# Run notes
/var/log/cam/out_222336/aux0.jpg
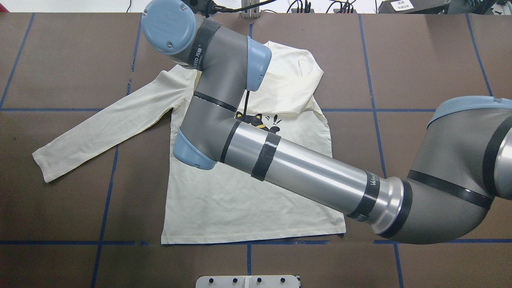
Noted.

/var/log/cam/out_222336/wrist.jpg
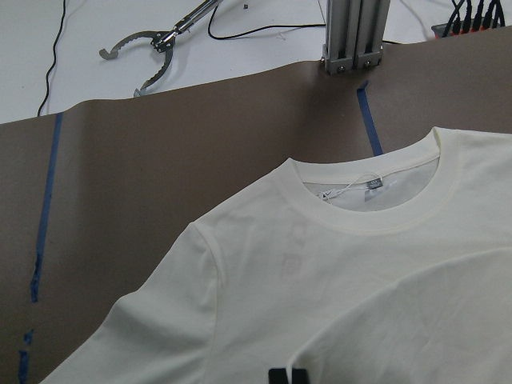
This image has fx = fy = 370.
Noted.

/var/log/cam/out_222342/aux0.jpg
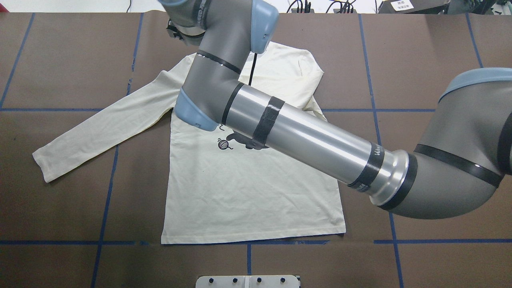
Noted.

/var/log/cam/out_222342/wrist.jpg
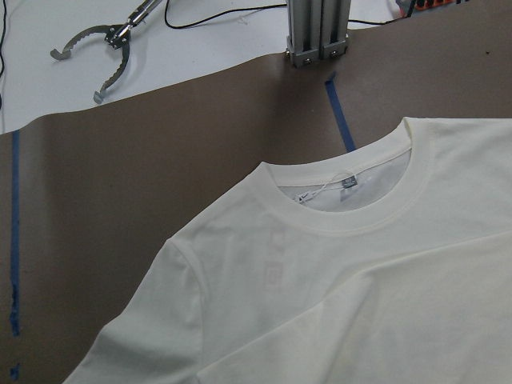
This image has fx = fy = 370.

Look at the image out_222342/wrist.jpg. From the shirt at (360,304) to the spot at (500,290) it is 12.9 cm.
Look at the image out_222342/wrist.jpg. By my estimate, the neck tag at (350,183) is 39.6 cm from the camera.
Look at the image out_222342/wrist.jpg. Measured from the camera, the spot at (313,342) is 34.7 cm away.
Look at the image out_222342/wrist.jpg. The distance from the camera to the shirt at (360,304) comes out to 35.3 cm.
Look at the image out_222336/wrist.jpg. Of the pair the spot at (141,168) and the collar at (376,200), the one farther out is the spot at (141,168).
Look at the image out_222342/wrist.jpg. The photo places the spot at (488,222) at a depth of 36.5 cm.
